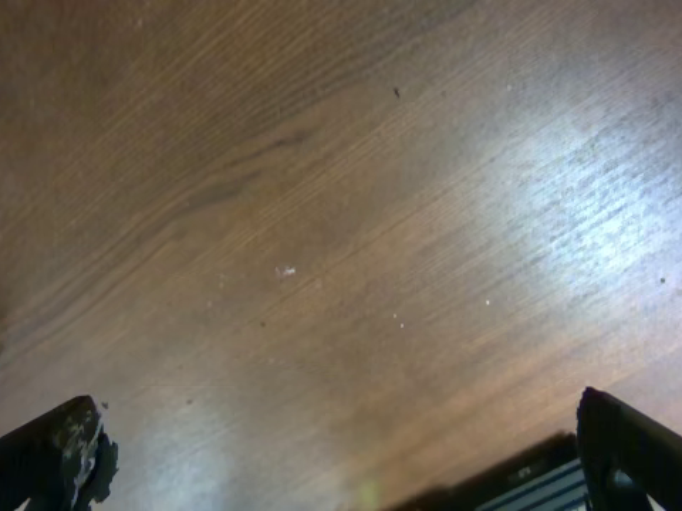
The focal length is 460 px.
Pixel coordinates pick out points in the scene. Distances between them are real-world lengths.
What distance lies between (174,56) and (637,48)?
243mm

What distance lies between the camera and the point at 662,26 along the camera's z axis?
0.244 meters

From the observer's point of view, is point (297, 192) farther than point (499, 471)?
No

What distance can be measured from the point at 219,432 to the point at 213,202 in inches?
7.38

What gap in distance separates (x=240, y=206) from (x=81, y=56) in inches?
4.37

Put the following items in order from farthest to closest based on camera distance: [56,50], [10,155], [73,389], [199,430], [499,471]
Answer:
[499,471] → [199,430] → [73,389] → [10,155] → [56,50]

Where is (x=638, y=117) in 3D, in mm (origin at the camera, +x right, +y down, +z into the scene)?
(168, -78, 265)

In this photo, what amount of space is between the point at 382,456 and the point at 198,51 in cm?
32.2

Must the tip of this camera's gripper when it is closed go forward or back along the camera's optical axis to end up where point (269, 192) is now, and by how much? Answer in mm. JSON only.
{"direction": "forward", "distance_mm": 172}

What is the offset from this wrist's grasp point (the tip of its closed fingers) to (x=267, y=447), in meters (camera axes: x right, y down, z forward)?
(-0.053, 0.117, 0.266)

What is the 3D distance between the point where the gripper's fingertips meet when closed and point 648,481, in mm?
56

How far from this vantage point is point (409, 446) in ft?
1.220

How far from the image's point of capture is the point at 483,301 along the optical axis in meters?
0.313

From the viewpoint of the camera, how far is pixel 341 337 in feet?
1.041

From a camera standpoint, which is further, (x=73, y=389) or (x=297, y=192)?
(x=73, y=389)

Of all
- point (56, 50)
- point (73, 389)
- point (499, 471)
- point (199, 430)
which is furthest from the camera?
point (499, 471)

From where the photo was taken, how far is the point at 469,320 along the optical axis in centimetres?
31.9

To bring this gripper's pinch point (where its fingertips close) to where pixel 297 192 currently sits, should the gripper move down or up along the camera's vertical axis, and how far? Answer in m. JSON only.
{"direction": "up", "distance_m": 0.071}

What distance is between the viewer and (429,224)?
0.284 m

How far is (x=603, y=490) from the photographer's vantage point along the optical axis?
83mm

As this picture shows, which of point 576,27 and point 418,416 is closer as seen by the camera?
point 576,27

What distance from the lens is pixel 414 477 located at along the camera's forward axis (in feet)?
1.278

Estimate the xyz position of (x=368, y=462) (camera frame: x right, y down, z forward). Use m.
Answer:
(0.022, 0.168, 0.376)

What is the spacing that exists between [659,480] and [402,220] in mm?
220

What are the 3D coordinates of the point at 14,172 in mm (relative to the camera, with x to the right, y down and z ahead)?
(-183, -47, 249)

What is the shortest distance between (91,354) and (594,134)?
0.347m

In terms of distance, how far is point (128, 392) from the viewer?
1.068 ft
